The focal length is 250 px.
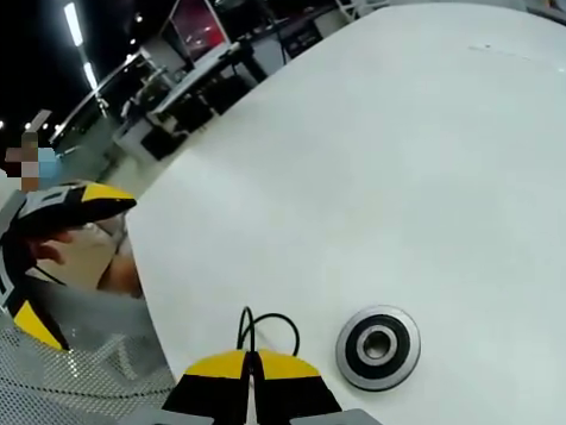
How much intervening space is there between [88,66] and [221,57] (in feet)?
13.465

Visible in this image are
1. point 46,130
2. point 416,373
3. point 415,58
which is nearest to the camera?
point 416,373

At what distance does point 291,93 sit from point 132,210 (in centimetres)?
38.2

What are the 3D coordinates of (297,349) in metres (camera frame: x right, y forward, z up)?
(0.011, 0.133, -0.080)

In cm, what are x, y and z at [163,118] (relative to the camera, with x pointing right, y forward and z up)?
(-170.6, 319.7, 140.6)

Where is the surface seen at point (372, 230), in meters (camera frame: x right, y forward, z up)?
(0.062, 0.164, -0.012)

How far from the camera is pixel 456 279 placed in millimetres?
114

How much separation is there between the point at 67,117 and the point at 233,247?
4.753 m

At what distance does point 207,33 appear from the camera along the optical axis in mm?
530

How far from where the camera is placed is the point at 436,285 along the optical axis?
11.8 centimetres

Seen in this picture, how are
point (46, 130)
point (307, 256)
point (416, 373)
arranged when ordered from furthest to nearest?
point (46, 130)
point (307, 256)
point (416, 373)

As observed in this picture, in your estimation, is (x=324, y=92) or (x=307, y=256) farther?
(x=324, y=92)

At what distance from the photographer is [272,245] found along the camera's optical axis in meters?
0.199

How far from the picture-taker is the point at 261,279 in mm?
182

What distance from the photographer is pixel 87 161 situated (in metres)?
3.348

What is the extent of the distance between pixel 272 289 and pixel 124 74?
14.429ft

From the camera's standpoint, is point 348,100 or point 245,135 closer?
point 348,100

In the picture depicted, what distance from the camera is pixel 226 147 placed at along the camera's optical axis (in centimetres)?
38.7

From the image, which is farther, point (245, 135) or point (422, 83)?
point (245, 135)

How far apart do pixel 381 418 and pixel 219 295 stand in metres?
0.150

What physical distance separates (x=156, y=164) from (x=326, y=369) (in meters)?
3.668

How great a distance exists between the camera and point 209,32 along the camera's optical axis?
519mm

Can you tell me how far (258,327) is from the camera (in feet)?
0.508
